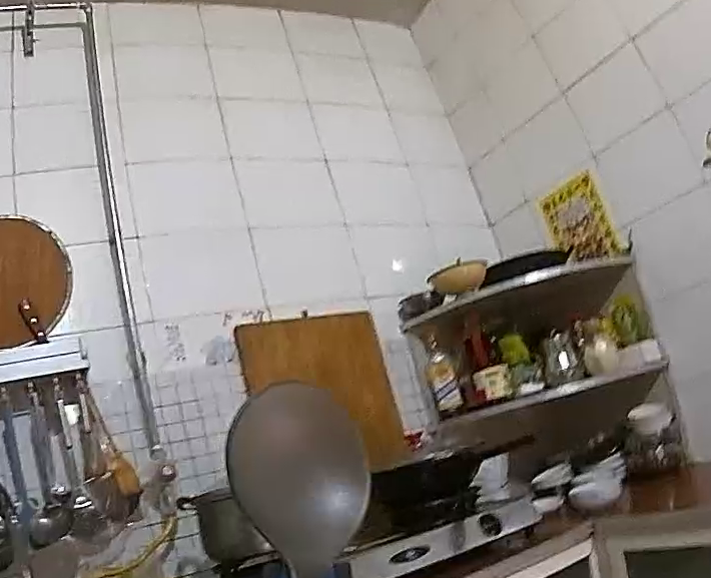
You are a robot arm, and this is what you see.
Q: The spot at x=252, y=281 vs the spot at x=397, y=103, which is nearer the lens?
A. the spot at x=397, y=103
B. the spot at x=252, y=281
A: B
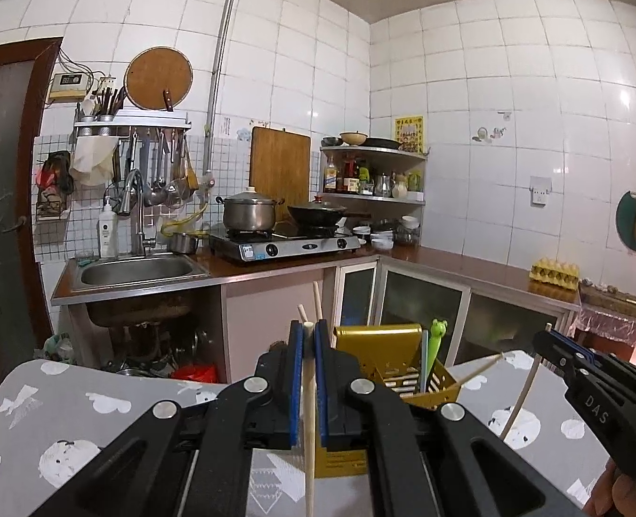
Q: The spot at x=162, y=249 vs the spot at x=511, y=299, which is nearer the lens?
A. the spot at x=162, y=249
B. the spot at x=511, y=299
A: B
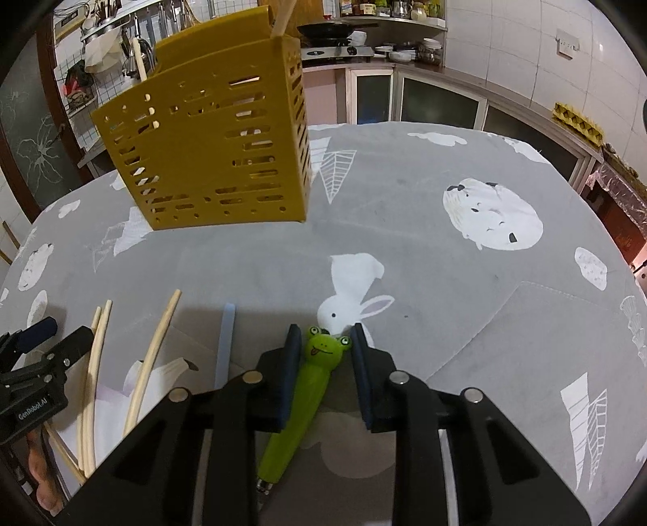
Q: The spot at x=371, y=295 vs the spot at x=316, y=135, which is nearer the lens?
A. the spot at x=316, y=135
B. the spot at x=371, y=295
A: B
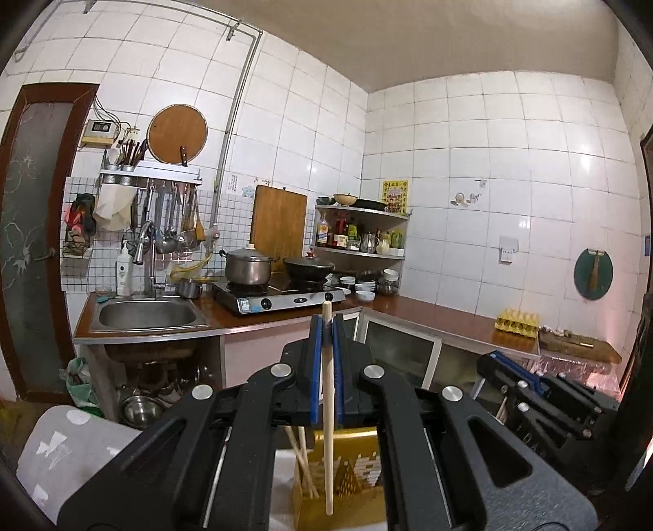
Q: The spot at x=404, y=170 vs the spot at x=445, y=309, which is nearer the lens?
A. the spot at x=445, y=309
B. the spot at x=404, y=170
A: A
